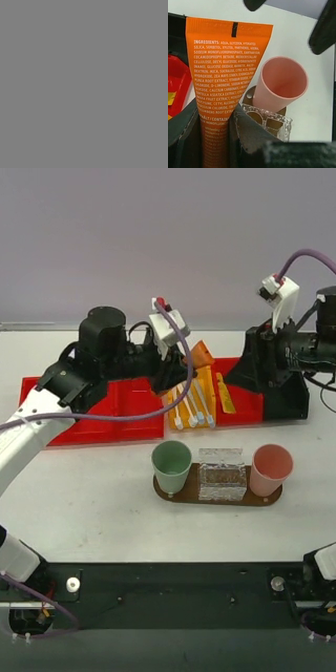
At what distance from the camera does the orange toothpaste tube at pixel (227, 66) appear, in cm?
Answer:
approx. 10.0 cm
What is the Euclidean distance between point (324, 73) and the orange toothpaste tube at pixel (227, 66), in cm?
Answer:
approx. 56.2 cm
What's the depth to point (324, 73), in cm?
Answer:
approx. 62.1 cm
Pick the nearer of point (186, 103) and point (231, 94).
Answer:
point (231, 94)
Give me the range from the camera to point (215, 164). Use cm.
Answer:
approx. 11.4 cm
i need the depth for point (208, 143)
Use cm.
Answer:
approx. 10.8 cm
From the camera, how far is point (329, 136), in cm?
Answer:
approx. 53.6 cm
Estimate the distance from the camera to point (310, 84). Use cm.
Answer:
approx. 59.5 cm
